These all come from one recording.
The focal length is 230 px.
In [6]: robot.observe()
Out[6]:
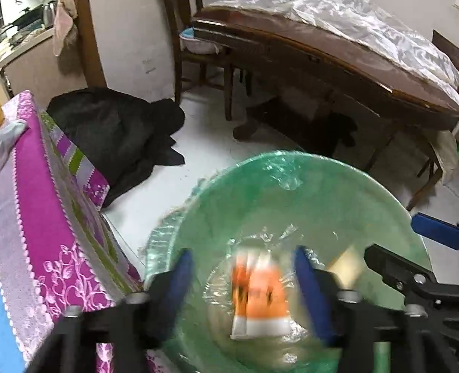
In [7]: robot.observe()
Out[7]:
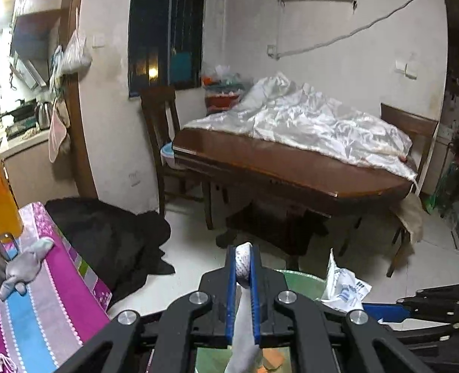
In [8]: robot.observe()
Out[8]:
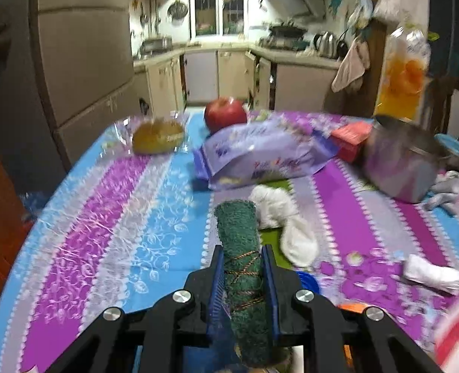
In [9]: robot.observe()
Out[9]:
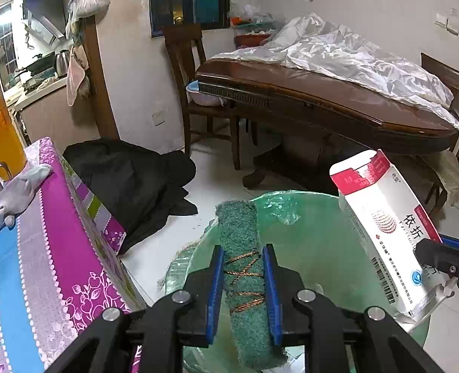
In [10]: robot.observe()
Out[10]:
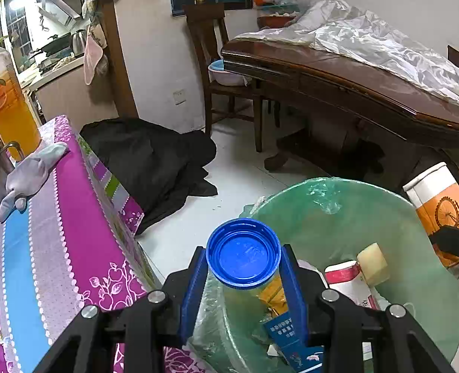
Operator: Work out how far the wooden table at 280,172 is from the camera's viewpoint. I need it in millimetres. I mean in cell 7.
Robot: 616 millimeters
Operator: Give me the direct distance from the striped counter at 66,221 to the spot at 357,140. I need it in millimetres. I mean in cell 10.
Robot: 1132 millimeters
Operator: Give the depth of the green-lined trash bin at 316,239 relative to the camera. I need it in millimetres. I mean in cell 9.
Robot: 279 millimeters
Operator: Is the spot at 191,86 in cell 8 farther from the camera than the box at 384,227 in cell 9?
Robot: yes
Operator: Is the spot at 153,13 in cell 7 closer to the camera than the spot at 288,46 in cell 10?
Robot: no
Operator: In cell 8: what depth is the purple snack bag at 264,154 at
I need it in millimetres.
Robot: 272 millimeters
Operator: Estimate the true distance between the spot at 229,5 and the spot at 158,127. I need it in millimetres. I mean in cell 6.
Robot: 770 millimeters
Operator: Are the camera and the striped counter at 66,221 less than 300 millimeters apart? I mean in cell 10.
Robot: yes
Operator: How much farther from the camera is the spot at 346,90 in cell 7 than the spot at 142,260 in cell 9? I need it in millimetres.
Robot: 355 millimeters
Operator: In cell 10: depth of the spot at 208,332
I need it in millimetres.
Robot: 152 millimeters
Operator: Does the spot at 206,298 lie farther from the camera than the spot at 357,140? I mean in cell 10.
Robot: no
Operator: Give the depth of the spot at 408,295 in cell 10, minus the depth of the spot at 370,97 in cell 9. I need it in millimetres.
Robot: -322 millimeters
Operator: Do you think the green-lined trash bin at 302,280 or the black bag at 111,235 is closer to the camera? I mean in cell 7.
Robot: the green-lined trash bin
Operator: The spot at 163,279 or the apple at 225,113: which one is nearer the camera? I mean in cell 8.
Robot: the spot at 163,279
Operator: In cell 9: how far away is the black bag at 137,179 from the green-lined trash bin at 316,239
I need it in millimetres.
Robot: 1096 millimeters
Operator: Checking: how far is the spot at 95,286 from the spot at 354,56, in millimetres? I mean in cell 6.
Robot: 599 millimeters
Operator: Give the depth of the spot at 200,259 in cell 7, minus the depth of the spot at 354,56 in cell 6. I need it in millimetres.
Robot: 894 millimeters
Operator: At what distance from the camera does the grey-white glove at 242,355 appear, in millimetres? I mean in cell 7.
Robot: 114 millimeters
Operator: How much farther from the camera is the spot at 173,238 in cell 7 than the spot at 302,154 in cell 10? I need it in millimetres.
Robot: 368 millimeters
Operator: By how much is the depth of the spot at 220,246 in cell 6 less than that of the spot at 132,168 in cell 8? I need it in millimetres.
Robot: 100 millimeters
